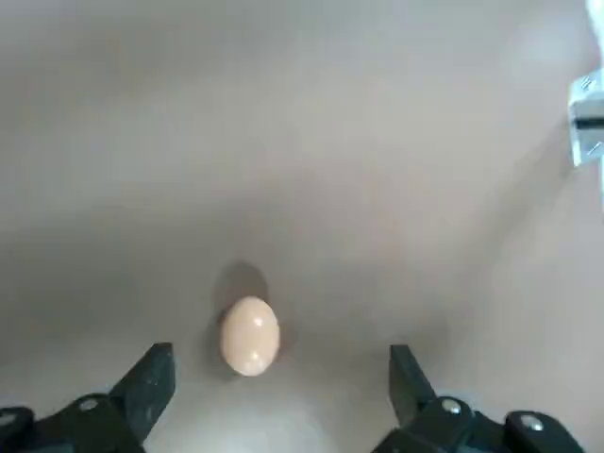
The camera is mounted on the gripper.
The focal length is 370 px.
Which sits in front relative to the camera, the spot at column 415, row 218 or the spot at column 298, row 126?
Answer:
The spot at column 298, row 126, I think.
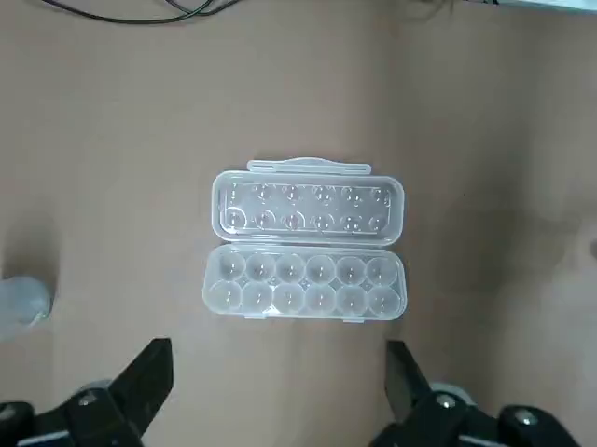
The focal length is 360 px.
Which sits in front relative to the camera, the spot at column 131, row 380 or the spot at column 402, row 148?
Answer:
The spot at column 131, row 380, I think.
